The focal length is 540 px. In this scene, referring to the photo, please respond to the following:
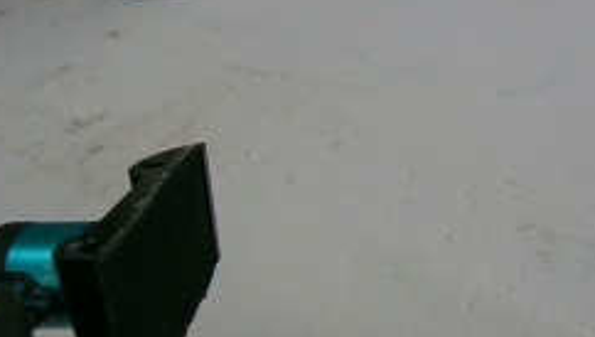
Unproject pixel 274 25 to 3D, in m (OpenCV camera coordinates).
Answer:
(-0.014, -0.097, 0.379)

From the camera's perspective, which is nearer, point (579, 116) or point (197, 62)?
point (579, 116)

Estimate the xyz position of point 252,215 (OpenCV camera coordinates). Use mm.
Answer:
(-19, 20, 234)

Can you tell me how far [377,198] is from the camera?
0.229 meters

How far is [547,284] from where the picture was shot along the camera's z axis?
180 millimetres

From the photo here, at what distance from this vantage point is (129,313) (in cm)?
7.9

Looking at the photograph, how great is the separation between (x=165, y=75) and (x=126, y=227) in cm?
27.6

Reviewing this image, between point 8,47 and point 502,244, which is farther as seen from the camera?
point 8,47

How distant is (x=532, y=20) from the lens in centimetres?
33.2

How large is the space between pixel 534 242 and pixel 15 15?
43.1 cm

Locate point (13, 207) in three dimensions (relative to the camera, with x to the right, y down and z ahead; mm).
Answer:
(-130, 19, 265)

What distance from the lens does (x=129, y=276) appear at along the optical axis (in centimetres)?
8.0

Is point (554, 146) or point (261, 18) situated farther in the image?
point (261, 18)

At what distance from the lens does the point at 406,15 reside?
0.362 meters

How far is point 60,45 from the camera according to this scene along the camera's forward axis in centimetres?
40.0

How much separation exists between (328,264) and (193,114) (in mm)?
137

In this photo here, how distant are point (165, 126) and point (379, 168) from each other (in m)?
0.123

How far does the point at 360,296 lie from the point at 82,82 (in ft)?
0.804

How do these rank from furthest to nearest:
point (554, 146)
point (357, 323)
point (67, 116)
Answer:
1. point (67, 116)
2. point (554, 146)
3. point (357, 323)

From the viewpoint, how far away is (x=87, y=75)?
0.361 metres

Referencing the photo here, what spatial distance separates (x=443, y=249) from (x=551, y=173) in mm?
66

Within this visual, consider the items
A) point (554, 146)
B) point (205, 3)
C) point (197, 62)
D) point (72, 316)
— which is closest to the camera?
point (72, 316)

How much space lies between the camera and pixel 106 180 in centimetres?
27.0
